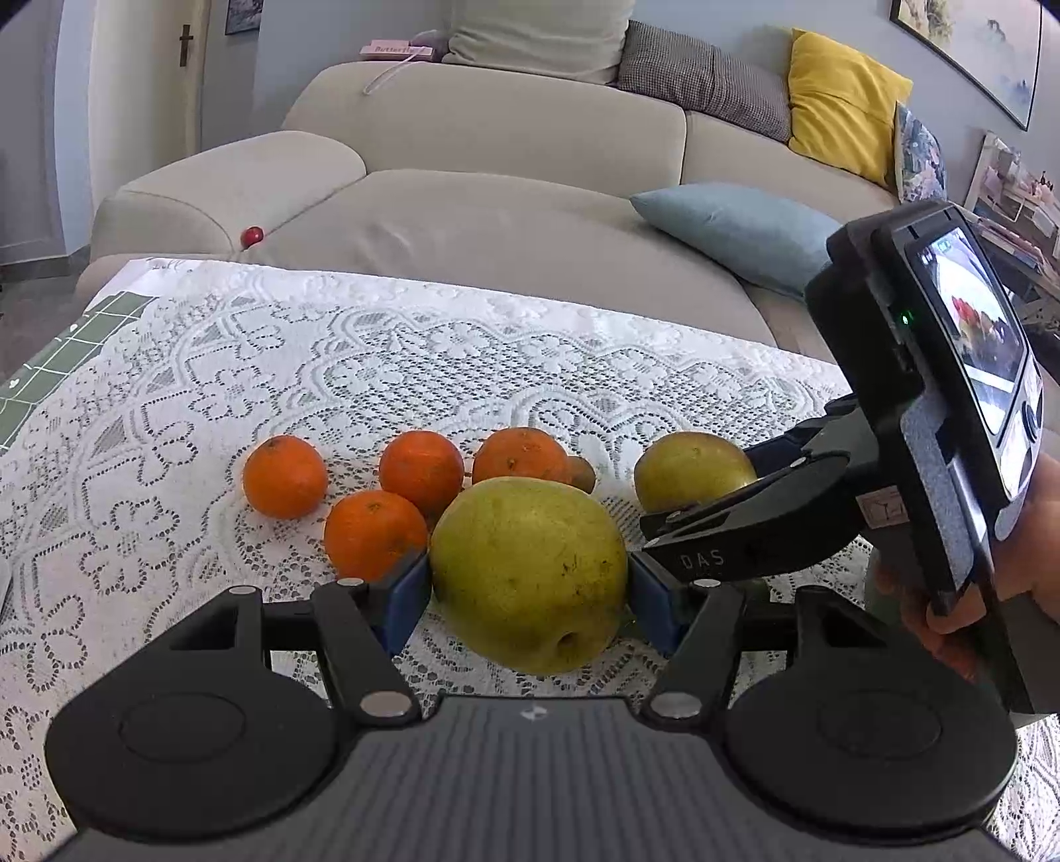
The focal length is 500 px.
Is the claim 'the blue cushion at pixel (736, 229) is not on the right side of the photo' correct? No
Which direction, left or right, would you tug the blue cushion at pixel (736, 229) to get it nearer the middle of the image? Left
